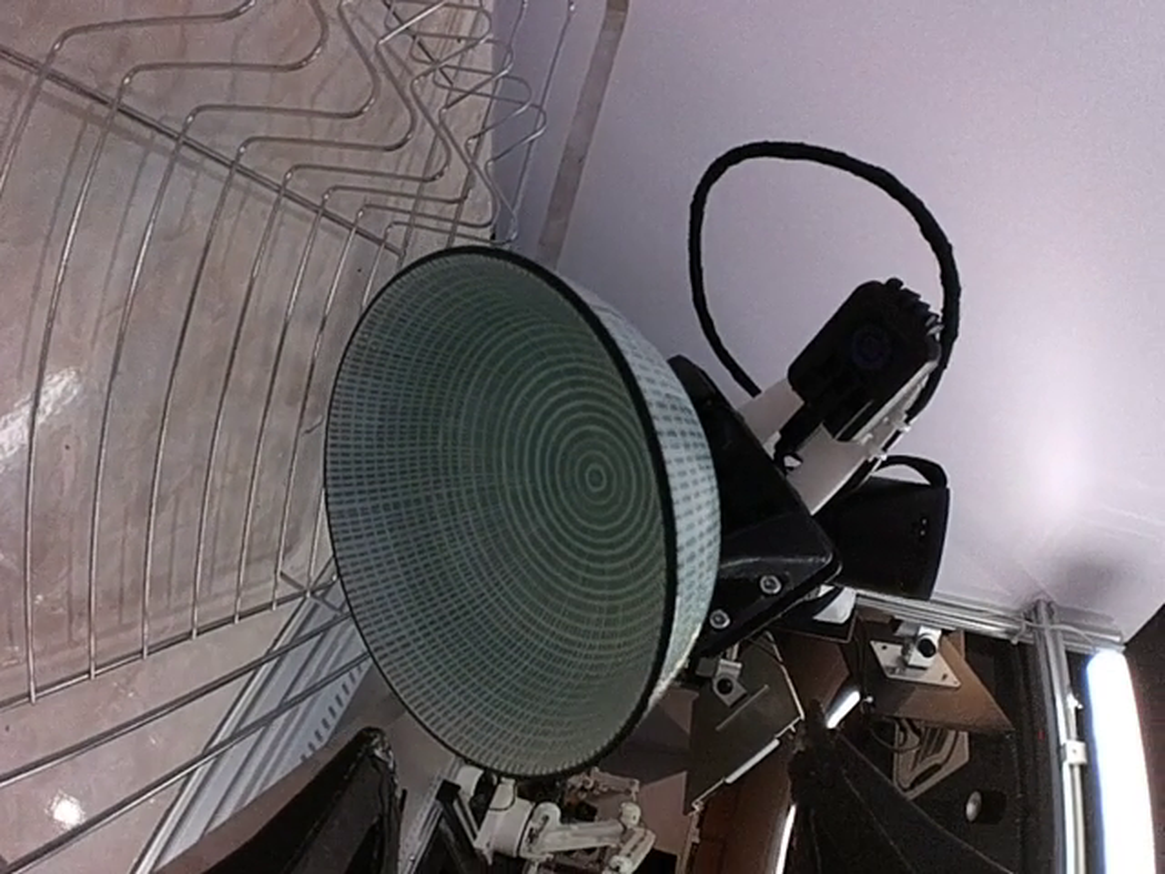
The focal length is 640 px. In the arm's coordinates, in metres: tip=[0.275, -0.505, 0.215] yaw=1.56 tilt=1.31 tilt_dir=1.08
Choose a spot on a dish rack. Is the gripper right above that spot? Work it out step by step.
Dish rack: at (224, 168)
Spot straight below the gripper: left of the picture
Gap right in the picture: about 0.156 m
Gap up in the picture: about 0.001 m
Picture right, in the arm's axes = (cos(yaw), sin(yaw)) = (cos(1.56), sin(1.56)) = (0.011, 1.000)
Picture up, in the arm's axes = (-sin(yaw), cos(yaw)) = (-1.000, 0.011)
Move = gap right * picture right + gap up * picture up = 0.156 * (0.011, 1.000) + 0.001 * (-1.000, 0.011) = (0.001, 0.156) m
Target = tip + move = (0.275, -0.505) + (0.001, 0.156) = (0.276, -0.349) m
Distance to move = sqrt(0.001^2 + 0.156^2) = 0.156 m
Lined up (within 0.02 m)? 0.156 >= 0.02, so no
